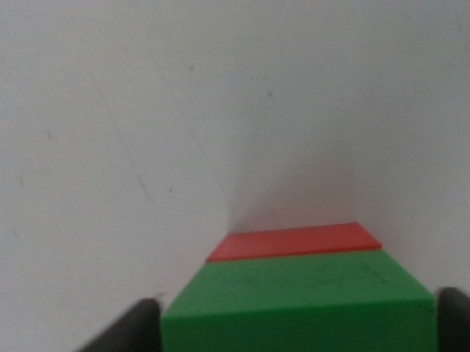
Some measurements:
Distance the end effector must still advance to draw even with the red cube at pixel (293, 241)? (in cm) The forward distance from the fingertips along the gripper's pointing direction to the red cube at pixel (293, 241) is 5.6 centimetres.
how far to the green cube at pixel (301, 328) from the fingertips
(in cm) The green cube at pixel (301, 328) lies roughly 2.0 centimetres from the fingertips.
